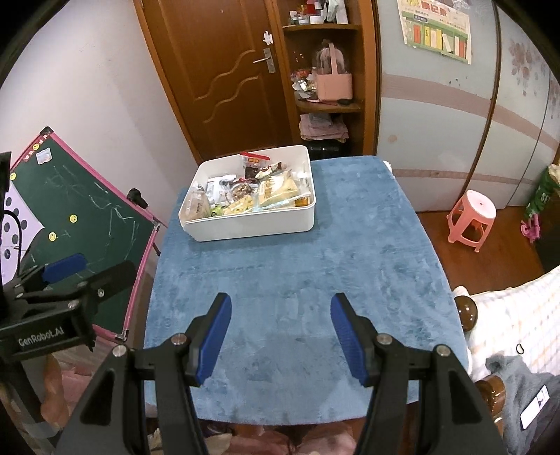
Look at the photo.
More than 1 metre between the camera and the spot at (249, 295)? True or false? false
Is the spot at (187, 167) nearer than 0.84 metres to the camera or not? True or false? false
Determine whether the spot at (278, 161) is positioned at a distance of less than 1 metre from the camera. True or false? true
0.5 metres: is the spot at (283, 391) farther than that from the camera? True or false? false
Estimate the distance from the camera to the spot at (332, 88). 0.819 metres
The spot at (314, 106) — depth? 0.865 metres
